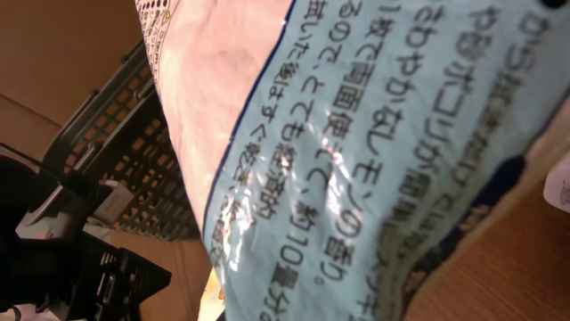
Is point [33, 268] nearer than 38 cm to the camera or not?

yes

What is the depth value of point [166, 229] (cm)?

52.7 cm

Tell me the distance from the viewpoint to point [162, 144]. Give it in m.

0.448 m

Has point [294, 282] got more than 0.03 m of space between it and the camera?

yes

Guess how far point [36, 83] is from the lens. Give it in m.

0.638 m

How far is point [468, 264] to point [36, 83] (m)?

0.870 m

